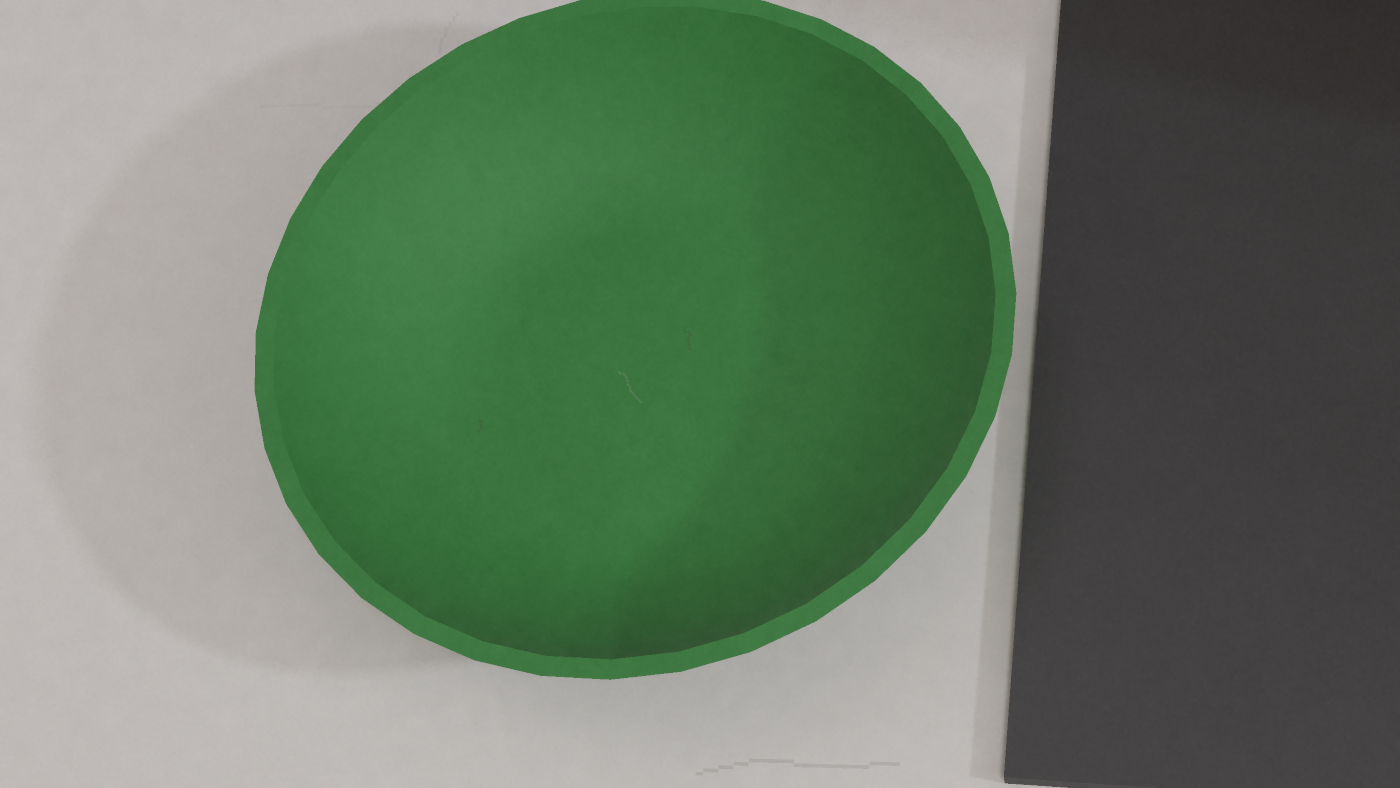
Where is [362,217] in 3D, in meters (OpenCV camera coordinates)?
(-0.053, -0.028, 0.404)

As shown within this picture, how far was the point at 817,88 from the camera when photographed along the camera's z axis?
1.316ft

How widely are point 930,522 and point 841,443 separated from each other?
33mm

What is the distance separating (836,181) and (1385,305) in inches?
3.37

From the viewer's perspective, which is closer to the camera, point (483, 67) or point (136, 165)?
point (483, 67)

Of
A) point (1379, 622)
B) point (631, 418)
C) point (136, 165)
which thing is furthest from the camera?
point (136, 165)

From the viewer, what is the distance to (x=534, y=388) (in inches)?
15.83

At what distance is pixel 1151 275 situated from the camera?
1.294 ft

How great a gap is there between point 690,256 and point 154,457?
3.62 inches

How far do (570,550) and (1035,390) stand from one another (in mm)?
74

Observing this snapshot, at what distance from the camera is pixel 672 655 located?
35.6 cm

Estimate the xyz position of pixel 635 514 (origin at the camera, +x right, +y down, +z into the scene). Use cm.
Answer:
(-1.0, 1.8, 39.0)

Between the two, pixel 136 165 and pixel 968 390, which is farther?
pixel 136 165

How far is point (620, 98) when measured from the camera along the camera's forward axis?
41.2 cm

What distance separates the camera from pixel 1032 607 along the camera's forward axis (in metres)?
0.374

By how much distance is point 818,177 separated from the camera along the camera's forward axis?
1.327ft

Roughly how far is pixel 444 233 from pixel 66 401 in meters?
0.069

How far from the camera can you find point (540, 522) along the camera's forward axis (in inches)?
15.42

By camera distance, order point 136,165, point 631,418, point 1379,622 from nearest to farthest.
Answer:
point 1379,622 < point 631,418 < point 136,165

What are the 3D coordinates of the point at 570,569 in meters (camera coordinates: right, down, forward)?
(-0.019, 0.026, 0.386)

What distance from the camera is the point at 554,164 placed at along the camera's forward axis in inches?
16.30

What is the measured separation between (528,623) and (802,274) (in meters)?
0.073
